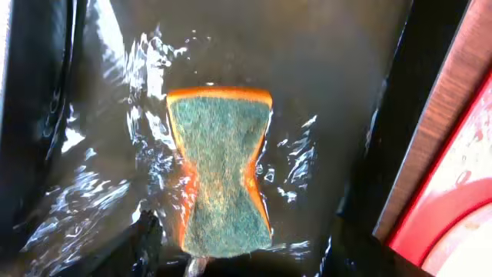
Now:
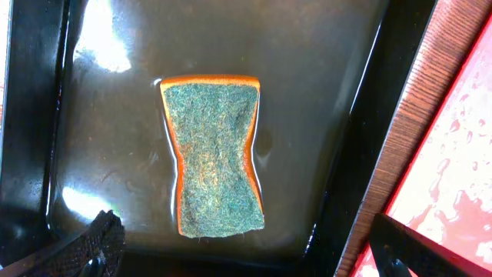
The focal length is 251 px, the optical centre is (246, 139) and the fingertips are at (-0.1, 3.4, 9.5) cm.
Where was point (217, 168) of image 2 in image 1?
[223, 187]
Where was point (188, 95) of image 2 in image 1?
[196, 109]
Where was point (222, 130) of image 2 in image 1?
[230, 147]
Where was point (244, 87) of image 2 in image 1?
[256, 103]
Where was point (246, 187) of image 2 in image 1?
[248, 202]
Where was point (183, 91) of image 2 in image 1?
[190, 105]
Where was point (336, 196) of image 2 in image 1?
[351, 214]
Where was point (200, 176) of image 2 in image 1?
[205, 194]
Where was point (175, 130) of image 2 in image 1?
[182, 145]
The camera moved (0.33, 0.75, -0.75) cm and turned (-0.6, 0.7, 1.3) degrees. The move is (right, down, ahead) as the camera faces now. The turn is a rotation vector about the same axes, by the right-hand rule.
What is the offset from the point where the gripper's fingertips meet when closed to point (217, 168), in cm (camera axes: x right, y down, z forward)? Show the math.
In image 1: (223, 187)
Lens distortion: small
With the camera's turn undone = (223, 187) rotated by (0.6, -0.7, -1.3) degrees = (221, 185)
Disparity in y = 185 - 168 = 17 px
Pixels from centre = 185 - 139 = 46 px
Depth = (focal length * move down - pixels from centre * move ahead) / disparity = (251 * 0.75 - 46 * (-0.75)) / 17 = (188.25 - (-34.5)) / 17 = 222.75 / 17 = 13.1 cm
Right of the camera = (x - centre x) * depth / focal length = (217 - 246) * 13.1 / 251 = -1.5 cm
Down from the camera = (y - centre y) * depth / focal length = (168 - 139) * 13.1 / 251 = 1.5 cm
Offset = (right, down, depth) - fingertips = (-1.5, 1.5, 13.1) - (-0.1, 3.4, 9.5) = (-1.4, -1.9, 3.6) cm
Between the fingers? no
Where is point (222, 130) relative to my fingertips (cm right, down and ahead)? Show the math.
In image 1: (230, 147)
Lens distortion: small
With the camera's turn undone = (230, 147) rotated by (0.6, -0.7, -1.3) degrees = (227, 145)
Disparity in y = 145 - 130 = 15 px
Pixels from centre = 145 - 139 = 6 px
Depth = (focal length * move down - pixels from centre * move ahead) / disparity = (251 * 0.75 - 6 * (-0.75)) / 15 = (188.25 - (-4.5)) / 15 = 192.75 / 15 = 12.8 cm
Right of the camera = (x - centre x) * depth / focal length = (222 - 246) * 12.8 / 251 = -1.2 cm
Down from the camera = (y - centre y) * depth / focal length = (130 - 139) * 12.8 / 251 = -0.5 cm
Offset = (right, down, depth) - fingertips = (-1.2, -0.5, 12.8) - (-0.1, 3.4, 9.5) = (-1.1, -3.9, 3.3) cm
Between the fingers? no
